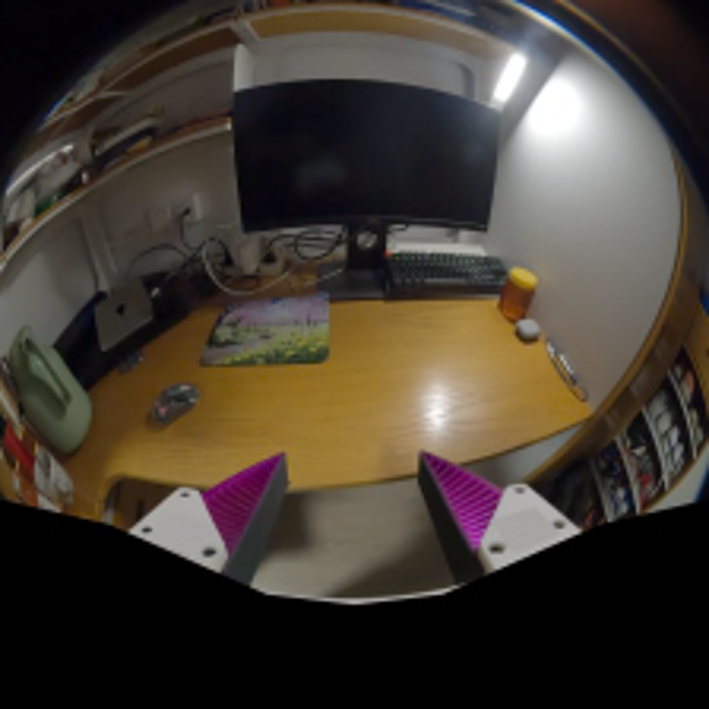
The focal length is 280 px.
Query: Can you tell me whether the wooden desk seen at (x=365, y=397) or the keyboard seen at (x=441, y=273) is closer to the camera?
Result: the wooden desk
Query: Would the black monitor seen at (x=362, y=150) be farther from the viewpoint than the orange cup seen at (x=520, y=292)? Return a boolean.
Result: false
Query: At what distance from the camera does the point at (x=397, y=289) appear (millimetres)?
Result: 626 millimetres
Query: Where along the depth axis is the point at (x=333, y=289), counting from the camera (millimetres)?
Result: 658 millimetres
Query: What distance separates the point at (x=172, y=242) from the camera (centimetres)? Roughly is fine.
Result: 70 centimetres
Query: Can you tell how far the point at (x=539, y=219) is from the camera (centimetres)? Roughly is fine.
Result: 50 centimetres
